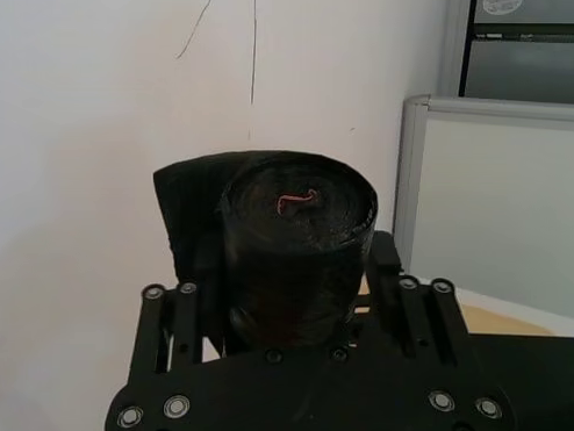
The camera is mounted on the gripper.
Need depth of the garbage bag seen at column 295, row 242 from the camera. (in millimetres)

140 mm

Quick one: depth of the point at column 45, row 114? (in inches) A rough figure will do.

8 in

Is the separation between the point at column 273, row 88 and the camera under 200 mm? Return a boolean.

false

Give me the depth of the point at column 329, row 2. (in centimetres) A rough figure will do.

43 cm

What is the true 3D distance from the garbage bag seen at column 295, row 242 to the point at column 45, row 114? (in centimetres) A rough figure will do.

14 cm

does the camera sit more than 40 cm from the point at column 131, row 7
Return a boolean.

false

